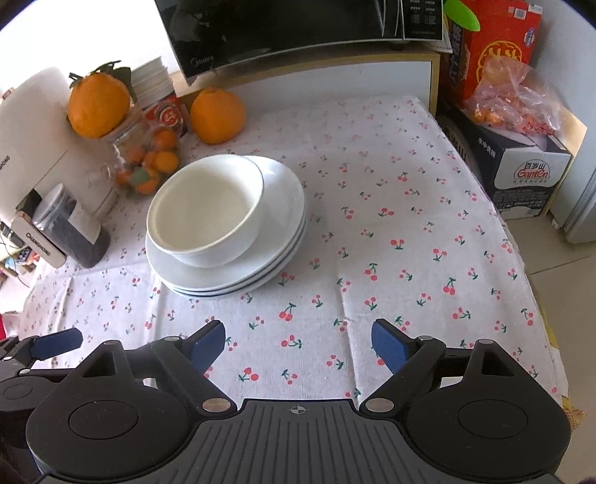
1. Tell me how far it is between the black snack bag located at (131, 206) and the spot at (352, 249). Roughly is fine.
Not in the image.
2. Guess how far the bag located at (514, 111) is from the lens. Roughly is fine.
400 millimetres.
3. Point to a cherry-print tablecloth, then give the depth in millimeters.
(409, 242), 264 millimetres
4. Can the camera see the white bowl right now? (Y/N)
Y.
